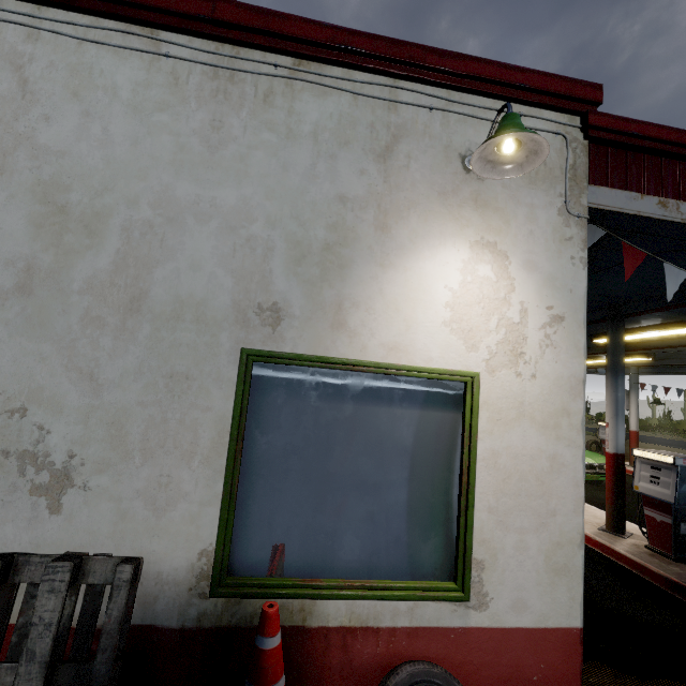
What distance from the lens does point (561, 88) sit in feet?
9.28

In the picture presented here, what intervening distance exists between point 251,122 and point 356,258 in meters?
1.27

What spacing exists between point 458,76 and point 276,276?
218cm

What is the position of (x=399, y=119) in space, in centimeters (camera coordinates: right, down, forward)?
(44, -176, 270)

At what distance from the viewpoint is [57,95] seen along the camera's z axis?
7.77ft

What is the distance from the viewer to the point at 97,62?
95.5 inches

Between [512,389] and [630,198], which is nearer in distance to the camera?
[512,389]

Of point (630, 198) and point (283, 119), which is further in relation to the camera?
point (630, 198)

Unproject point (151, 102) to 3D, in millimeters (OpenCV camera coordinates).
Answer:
(-1366, -1718, 2449)

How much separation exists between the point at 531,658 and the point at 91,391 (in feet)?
11.5

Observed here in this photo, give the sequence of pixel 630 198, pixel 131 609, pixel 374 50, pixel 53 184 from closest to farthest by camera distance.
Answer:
pixel 131 609 < pixel 53 184 < pixel 374 50 < pixel 630 198

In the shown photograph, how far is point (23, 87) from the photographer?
7.68 feet

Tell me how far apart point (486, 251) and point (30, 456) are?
11.2ft

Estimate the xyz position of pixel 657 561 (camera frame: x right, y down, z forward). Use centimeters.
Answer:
(464, 322, 506)

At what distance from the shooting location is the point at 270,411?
7.85 ft

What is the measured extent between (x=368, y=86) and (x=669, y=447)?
29.5 m

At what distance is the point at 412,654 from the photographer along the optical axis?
90.6 inches

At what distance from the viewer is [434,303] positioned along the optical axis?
2.58 meters

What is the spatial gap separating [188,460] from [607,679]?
164 inches

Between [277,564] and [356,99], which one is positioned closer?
[277,564]

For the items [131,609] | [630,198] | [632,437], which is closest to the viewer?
[131,609]

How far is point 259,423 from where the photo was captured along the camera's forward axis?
2.38m

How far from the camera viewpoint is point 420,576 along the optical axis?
2.41 metres
